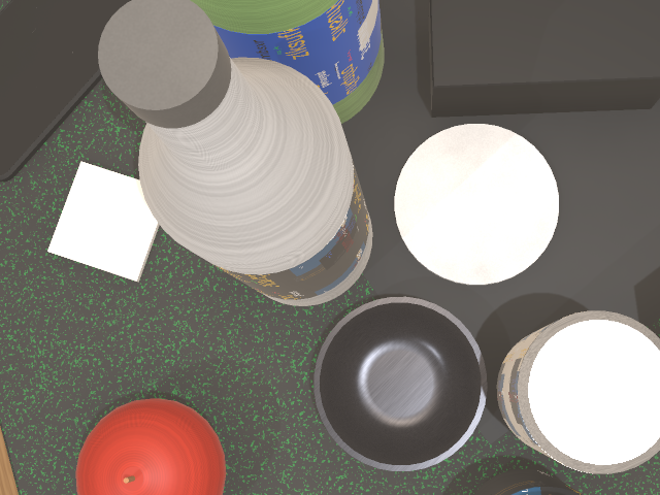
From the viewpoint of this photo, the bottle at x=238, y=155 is 0.30 m away.
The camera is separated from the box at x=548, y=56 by 0.49 m.
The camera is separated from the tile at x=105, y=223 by 0.55 m.
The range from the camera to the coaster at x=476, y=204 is 0.53 m.
